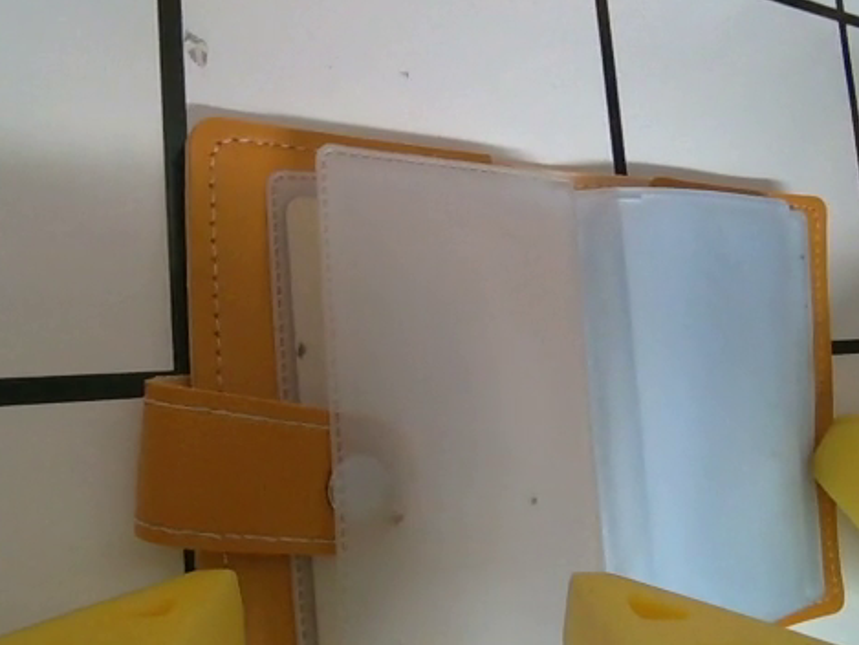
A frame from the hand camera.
Prompt: How much more must the gripper move forward for its fingers to be level with the strap at (237, 466)?
Response: 0.015 m.

Prompt: left or right of the gripper, the strap at (237, 466)?
Response: Left.

